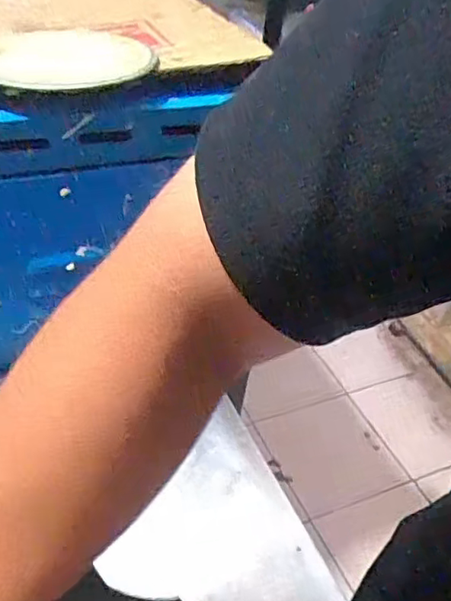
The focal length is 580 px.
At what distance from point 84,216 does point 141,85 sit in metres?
0.11

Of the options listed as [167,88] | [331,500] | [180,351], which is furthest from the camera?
[331,500]

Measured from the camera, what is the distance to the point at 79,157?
0.44 m

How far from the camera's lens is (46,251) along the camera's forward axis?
1.540 feet

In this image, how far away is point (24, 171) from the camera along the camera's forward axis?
0.42 metres

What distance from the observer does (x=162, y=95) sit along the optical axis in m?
0.44

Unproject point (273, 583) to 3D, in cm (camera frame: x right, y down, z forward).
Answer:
(3.6, 20.8, 41.0)

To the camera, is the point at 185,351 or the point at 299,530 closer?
the point at 185,351

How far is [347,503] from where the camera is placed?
4.601 ft

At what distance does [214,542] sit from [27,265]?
0.27 m

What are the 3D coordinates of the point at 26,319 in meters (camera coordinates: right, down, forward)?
(-0.176, 0.017, 0.503)

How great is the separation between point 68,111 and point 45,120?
0.02 metres

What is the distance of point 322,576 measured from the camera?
411 millimetres

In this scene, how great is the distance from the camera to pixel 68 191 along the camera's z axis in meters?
0.45

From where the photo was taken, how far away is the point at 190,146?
46.8cm

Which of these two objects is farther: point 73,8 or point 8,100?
point 73,8

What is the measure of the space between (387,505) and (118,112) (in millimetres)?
1268

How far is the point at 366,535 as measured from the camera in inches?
54.65

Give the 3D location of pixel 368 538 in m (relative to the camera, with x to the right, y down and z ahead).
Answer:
(0.349, 0.581, 1.387)

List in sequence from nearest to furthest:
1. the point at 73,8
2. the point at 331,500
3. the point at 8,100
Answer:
1. the point at 8,100
2. the point at 73,8
3. the point at 331,500

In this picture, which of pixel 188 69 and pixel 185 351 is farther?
pixel 188 69

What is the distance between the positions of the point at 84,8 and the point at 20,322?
0.60 meters

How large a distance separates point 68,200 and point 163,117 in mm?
96
